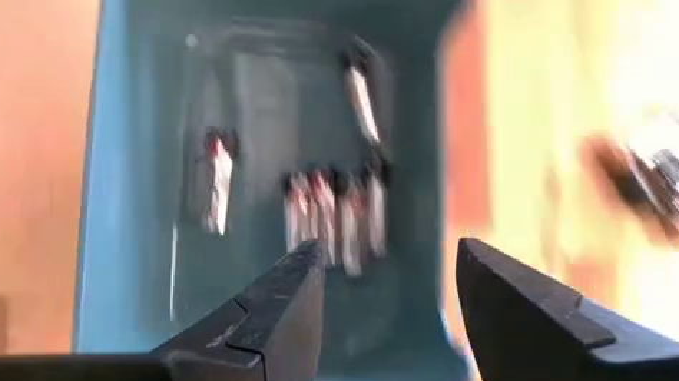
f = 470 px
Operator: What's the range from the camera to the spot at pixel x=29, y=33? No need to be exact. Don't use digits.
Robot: Nine inches.
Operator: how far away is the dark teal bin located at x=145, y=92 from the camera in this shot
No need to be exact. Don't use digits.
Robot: Nine inches.
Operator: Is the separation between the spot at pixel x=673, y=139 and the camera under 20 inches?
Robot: Yes.
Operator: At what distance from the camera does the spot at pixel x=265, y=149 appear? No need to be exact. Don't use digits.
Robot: Ten inches.
